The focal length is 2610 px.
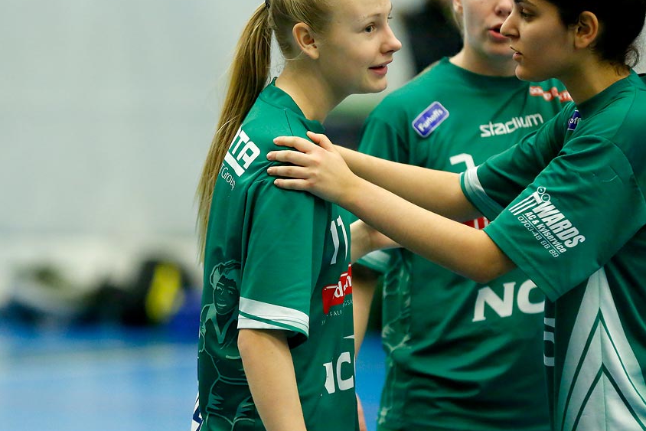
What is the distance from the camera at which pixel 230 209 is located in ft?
16.0

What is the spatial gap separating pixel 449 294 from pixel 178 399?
9391mm

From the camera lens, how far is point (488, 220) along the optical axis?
657 cm

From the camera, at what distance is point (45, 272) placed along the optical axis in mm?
22301

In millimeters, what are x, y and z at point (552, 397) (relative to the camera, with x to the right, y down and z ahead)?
(468, 372, 5336)

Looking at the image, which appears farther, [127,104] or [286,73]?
[127,104]

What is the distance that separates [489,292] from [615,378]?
5.38 feet

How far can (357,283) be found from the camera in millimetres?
6831

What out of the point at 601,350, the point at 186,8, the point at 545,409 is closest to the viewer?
the point at 601,350

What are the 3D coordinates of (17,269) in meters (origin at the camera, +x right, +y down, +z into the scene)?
(-2.65, 0.47, 22.64)

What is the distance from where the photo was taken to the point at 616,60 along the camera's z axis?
5213 mm

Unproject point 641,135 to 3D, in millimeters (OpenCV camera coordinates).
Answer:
(605, -151, 4965)

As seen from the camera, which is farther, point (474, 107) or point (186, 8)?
point (186, 8)

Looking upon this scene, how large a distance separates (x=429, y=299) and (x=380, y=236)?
61 centimetres

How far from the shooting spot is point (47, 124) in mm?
23427

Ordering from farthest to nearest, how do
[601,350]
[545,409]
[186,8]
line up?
[186,8] → [545,409] → [601,350]

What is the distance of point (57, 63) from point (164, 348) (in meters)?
4.29

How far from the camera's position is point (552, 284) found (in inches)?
196

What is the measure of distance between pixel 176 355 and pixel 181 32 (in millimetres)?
4415

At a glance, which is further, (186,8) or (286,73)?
(186,8)

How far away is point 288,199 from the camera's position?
475 centimetres

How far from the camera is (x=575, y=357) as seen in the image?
513cm

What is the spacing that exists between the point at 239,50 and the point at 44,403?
1057 centimetres
